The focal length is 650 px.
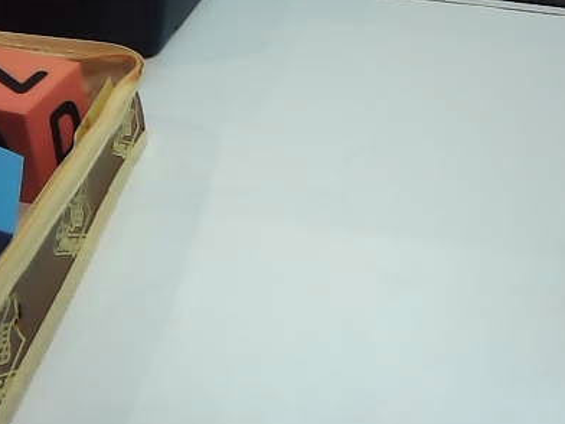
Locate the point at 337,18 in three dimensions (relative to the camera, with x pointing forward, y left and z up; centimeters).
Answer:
(52.8, -4.5, 15.7)

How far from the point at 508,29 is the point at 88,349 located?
437 mm

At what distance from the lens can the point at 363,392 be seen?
0.25 metres

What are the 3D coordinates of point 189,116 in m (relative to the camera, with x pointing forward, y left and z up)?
(0.391, 0.056, 0.058)

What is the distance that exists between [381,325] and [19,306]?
0.14 meters

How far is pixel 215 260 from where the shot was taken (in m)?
0.30

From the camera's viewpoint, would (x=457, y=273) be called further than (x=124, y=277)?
Yes

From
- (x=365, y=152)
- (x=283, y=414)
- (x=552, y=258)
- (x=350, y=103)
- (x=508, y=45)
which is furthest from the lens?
(x=508, y=45)

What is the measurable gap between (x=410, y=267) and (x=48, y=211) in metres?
0.16

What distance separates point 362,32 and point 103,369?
0.35m

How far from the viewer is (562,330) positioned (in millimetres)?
283

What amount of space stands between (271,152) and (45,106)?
12.7 centimetres

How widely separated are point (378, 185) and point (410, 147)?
4.7 centimetres

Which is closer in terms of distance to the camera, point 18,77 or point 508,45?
point 18,77

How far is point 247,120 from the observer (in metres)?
0.39

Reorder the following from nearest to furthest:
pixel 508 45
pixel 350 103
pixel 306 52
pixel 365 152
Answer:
pixel 365 152
pixel 350 103
pixel 306 52
pixel 508 45

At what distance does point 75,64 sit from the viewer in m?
0.31

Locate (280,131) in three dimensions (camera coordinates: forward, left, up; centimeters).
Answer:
(38.6, 0.1, 4.7)

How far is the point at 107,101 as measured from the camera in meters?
0.31

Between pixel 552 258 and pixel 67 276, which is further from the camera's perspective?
pixel 552 258

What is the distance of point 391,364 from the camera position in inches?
10.22

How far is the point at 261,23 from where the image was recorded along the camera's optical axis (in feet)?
1.65

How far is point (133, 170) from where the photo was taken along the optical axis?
343 mm
